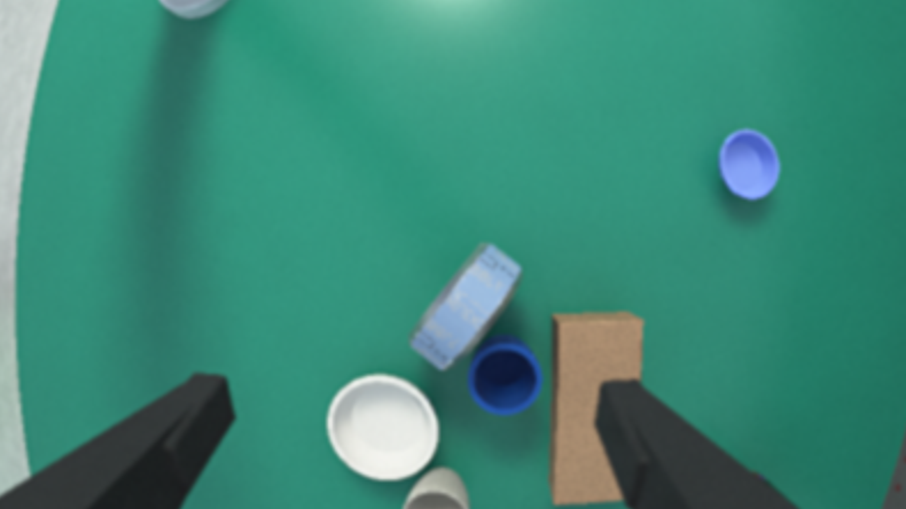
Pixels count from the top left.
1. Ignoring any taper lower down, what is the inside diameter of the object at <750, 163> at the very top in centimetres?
4.8
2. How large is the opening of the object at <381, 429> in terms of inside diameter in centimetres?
7.6
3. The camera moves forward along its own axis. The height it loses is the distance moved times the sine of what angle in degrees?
85
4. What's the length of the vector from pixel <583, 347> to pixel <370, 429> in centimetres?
17.5
